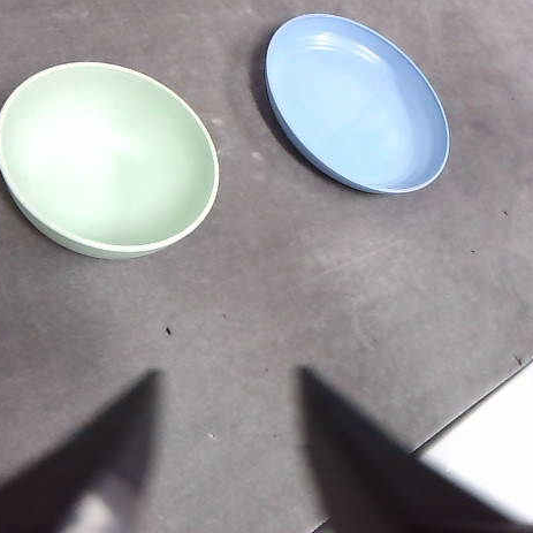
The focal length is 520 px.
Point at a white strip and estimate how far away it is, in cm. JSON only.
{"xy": [532, 442], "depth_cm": 43.3}
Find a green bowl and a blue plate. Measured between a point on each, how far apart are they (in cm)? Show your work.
Green bowl: at (107, 157), depth ≈ 37.4 cm
Blue plate: at (357, 103), depth ≈ 51.5 cm
Gap across the image ≈ 22.7 cm
Depth gap = 51.5 - 37.4 = 14.1 cm
Distance = √(gap across the image² + depth gap²) = √(22.7² + 14.1²) = 26.7 cm
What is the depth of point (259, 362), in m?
0.365
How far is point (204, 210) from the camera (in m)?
0.333
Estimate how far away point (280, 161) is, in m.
0.451
